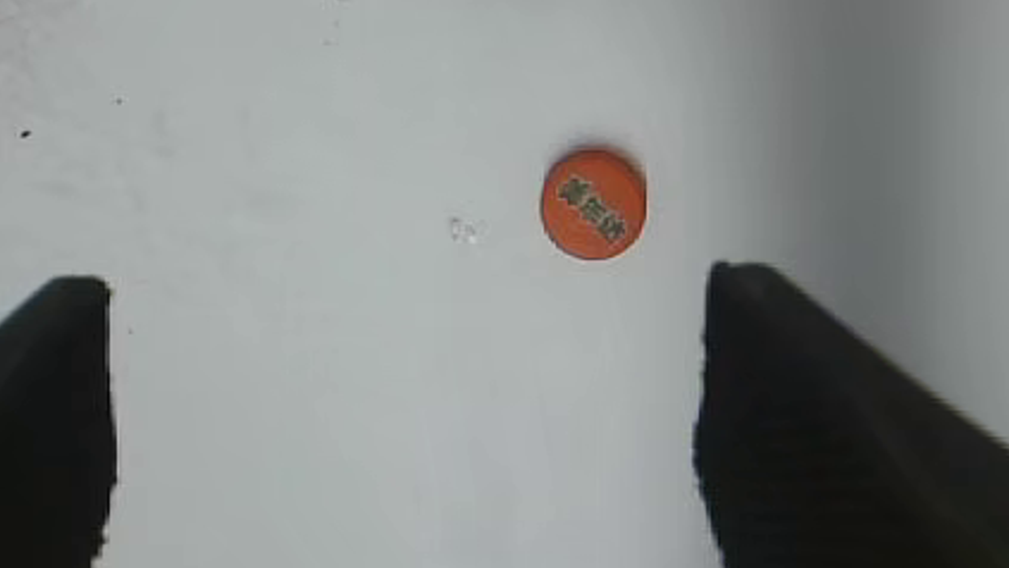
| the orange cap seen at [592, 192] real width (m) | 0.03 |
